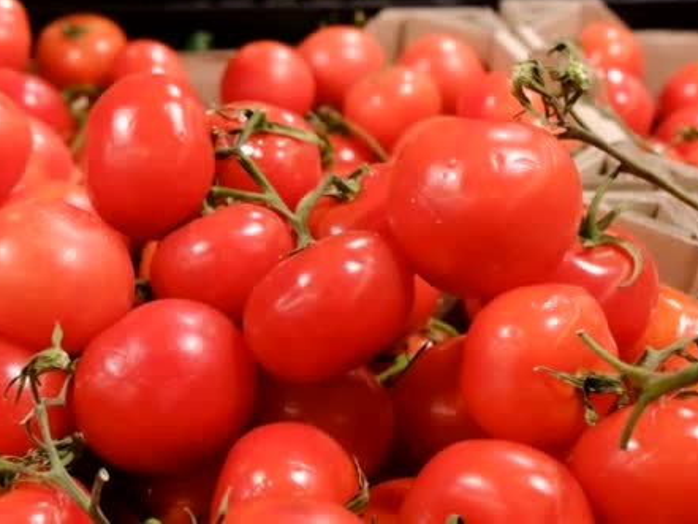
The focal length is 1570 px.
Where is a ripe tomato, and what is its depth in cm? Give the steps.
Location: (478, 198)
Edges: (388, 190), (580, 217)
Size in pixels = sqrt((580 - 388)^2 + (217 - 190)^2) = 194 px
True size: about 6.6 cm
Distance from the camera = focal length * true size / size in pixels = 1570 * 6.6 / 194 = 53.4 cm
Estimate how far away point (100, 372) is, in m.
0.552
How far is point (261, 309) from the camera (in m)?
0.543
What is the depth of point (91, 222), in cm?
59.9
